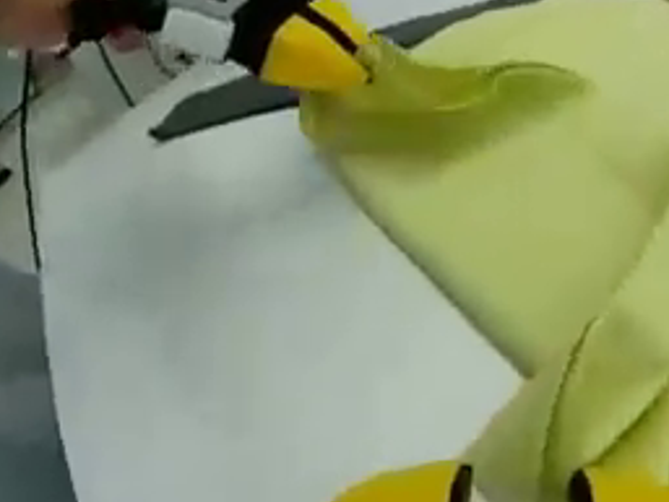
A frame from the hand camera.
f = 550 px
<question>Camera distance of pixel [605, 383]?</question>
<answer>Roughly 5.1 inches from the viewpoint.</answer>
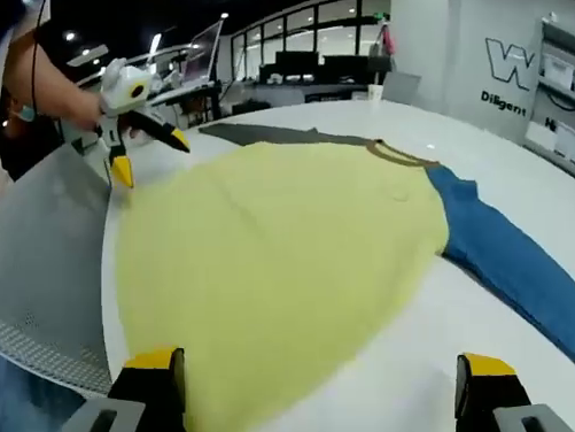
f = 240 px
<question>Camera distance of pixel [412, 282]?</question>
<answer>Roughly 6.0 inches from the viewpoint.</answer>
